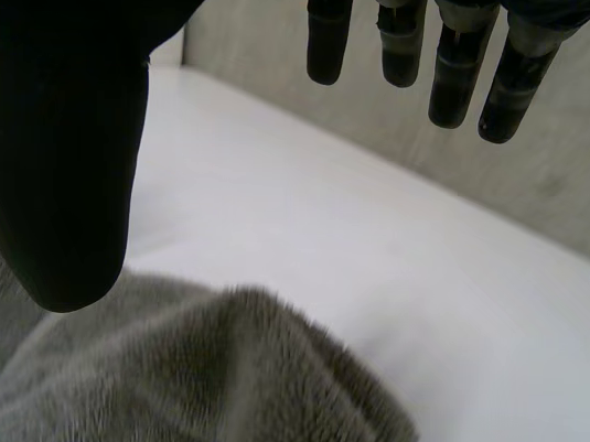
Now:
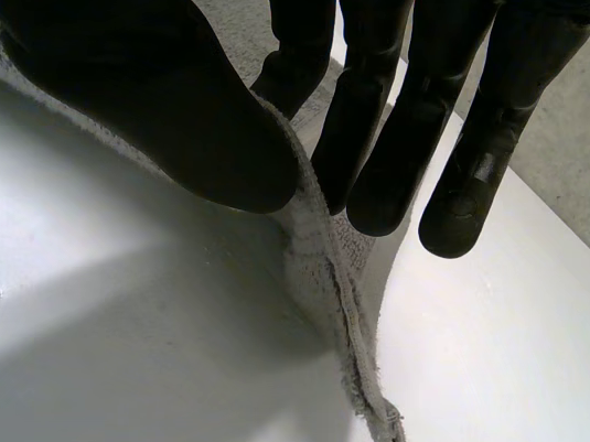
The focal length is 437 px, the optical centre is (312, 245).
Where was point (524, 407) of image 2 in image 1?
out of view
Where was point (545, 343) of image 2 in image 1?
out of view
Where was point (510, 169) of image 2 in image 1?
out of view
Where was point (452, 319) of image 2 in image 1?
out of view
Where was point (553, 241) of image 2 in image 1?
out of view
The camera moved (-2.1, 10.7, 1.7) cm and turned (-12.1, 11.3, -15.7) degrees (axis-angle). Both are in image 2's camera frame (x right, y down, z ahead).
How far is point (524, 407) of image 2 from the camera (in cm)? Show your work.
Match in image 1: out of view, so can't triangulate
Estimated depth ≈ 26.6 cm
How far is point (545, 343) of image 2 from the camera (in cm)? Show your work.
Match in image 1: out of view, so can't triangulate
Estimated depth ≈ 33.5 cm
